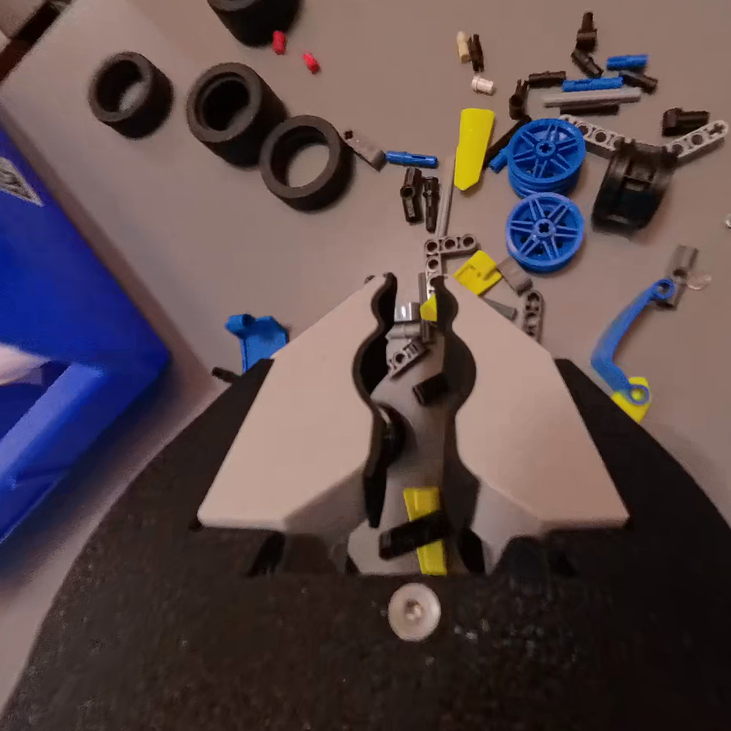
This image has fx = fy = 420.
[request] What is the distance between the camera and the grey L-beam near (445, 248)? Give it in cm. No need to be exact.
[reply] The grey L-beam near (445, 248) sits about 18 centimetres away.
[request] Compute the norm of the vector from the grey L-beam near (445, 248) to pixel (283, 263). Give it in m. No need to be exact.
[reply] Just about 0.08 metres.
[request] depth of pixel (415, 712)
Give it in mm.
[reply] Roughly 46 millimetres from the viewpoint.
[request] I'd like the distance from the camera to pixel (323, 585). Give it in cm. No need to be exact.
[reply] 6 centimetres.
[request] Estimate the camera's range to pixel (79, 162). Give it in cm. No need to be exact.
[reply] Around 26 centimetres.
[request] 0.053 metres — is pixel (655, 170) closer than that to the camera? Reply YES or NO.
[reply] NO.
